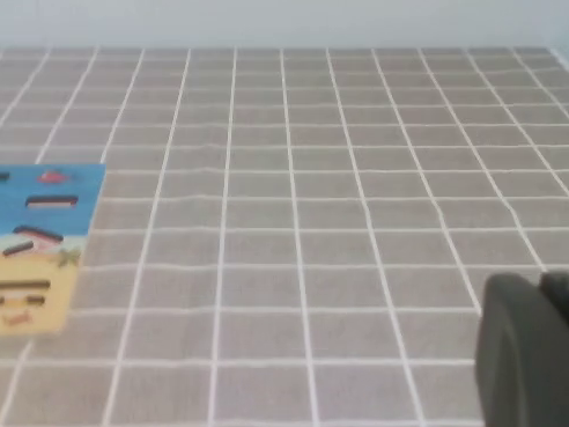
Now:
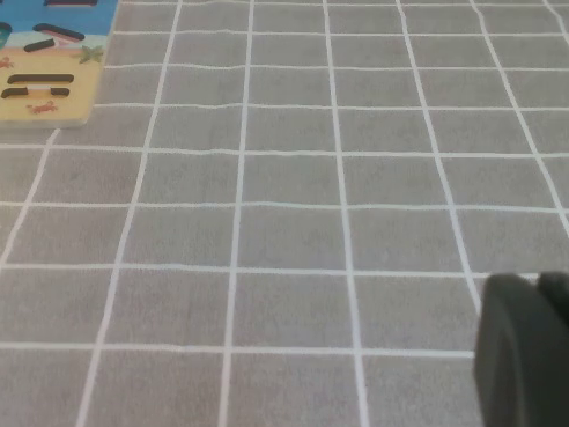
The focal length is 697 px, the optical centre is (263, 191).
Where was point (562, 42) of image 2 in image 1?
[519, 236]
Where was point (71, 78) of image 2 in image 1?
[47, 283]
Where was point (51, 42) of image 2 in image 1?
[30, 244]
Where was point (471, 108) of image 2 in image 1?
[436, 309]
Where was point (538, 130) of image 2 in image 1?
hidden
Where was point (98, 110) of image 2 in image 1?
[73, 318]
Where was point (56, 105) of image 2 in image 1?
[31, 315]
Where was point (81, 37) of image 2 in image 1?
[60, 238]
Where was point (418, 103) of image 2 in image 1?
[385, 304]
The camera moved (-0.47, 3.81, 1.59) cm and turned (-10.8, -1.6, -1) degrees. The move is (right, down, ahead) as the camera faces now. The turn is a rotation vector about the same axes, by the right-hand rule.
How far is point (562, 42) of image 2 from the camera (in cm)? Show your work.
In image 1: (519, 236)
Lens distortion: small
With the camera's turn undone = (519, 236) rotated by (10.8, 1.6, 1) degrees = (543, 109)
Shift in y = 109 - 42 = 67 px
Pixels from centre = 109 - 191 = -82 px
Depth = (focal length · move down - pixels from centre · move ahead) / shift = (697 · 3.81 - (-82) · 1.59) / 67 = (2655.57 - (-130.38)) / 67 = 2785.95 / 67 = 41.6 cm
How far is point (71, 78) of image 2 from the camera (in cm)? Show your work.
In image 1: (47, 283)
Lens distortion: small
With the camera's turn undone = (47, 283) rotated by (10.8, 1.6, 1) degrees = (69, 147)
Shift in y = 147 - 78 = 69 px
Pixels from centre = 147 - 191 = -44 px
Depth = (focal length · move down - pixels from centre · move ahead) / shift = (697 · 3.81 - (-44) · 1.59) / 69 = (2655.57 - (-69.96)) / 69 = 2725.53 / 69 = 39.5 cm
